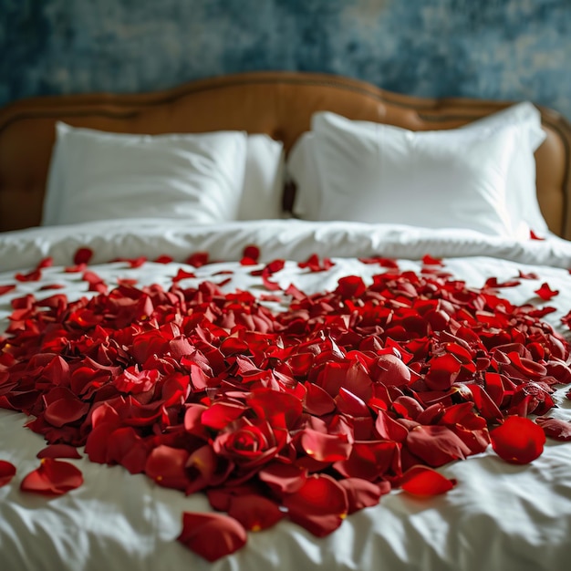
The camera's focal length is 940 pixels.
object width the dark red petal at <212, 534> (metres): 0.055
